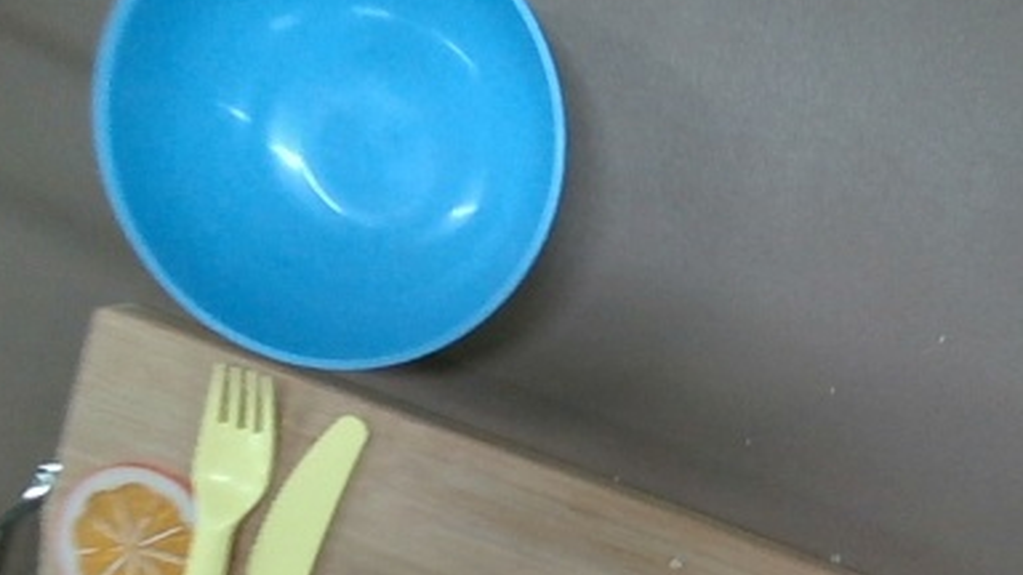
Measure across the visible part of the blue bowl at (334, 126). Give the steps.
Real size: about 13.2 cm
Opposite edges: (94, 123), (563, 123)
Size in the image = 563 - 94 = 469 px
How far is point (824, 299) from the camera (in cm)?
35.4
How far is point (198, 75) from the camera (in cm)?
30.5
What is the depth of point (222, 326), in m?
0.30
